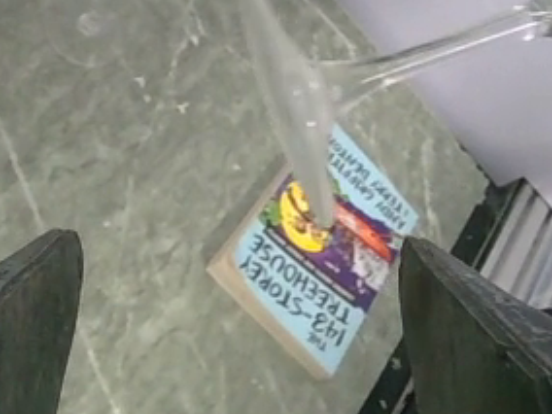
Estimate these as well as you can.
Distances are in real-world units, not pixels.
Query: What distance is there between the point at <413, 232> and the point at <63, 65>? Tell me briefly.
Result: It's about 36 centimeters.
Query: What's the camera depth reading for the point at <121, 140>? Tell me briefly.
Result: The camera is 59 centimeters from the point at <121, 140>.
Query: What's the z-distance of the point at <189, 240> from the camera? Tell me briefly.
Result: I'd say 59 centimeters.
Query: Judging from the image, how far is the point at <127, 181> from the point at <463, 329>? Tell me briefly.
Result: Roughly 48 centimeters.
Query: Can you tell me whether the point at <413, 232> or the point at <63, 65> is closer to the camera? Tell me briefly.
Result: Going with the point at <63, 65>.
